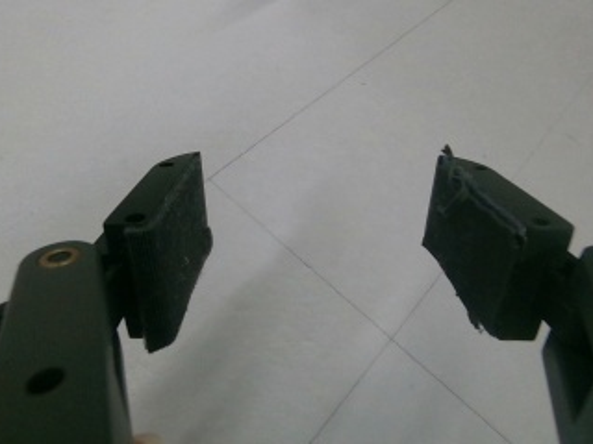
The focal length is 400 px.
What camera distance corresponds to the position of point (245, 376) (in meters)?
0.13

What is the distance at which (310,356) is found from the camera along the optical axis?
131mm

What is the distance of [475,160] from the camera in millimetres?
183

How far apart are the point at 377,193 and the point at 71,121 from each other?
133mm

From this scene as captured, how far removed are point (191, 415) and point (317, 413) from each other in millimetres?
38

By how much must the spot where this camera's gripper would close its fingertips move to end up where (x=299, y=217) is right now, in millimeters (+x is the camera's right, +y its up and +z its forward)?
(-2, -3, 50)

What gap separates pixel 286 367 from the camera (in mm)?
128

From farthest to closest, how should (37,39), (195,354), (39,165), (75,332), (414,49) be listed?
(414,49) > (37,39) > (39,165) > (195,354) > (75,332)

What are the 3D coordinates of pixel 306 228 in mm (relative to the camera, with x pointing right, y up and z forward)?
(4, -2, 155)

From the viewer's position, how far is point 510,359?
0.14 m

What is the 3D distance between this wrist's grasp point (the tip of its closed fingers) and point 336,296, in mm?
48

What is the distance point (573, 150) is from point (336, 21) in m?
0.14

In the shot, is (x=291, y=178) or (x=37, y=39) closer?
(x=291, y=178)

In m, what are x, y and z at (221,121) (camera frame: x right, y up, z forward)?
(-0.033, 0.045, 0.178)

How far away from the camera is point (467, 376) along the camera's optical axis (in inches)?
5.26

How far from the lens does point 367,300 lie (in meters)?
0.14

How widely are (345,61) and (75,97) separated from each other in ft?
0.43

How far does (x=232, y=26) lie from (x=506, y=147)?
5.95 inches

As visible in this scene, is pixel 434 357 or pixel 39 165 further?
pixel 39 165

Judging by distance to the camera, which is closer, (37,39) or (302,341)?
(302,341)

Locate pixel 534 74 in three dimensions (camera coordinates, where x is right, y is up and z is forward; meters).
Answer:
(0.130, 0.081, 0.220)

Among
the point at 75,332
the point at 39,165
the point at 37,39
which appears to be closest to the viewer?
the point at 75,332

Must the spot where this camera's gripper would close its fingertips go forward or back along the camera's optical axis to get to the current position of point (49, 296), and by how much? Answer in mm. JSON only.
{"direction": "back", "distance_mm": 40}

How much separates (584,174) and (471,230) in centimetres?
13.8

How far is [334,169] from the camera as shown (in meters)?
0.17

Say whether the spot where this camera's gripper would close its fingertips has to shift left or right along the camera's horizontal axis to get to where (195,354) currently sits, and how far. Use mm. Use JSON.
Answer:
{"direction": "left", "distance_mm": 35}

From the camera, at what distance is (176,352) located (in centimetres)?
12.7
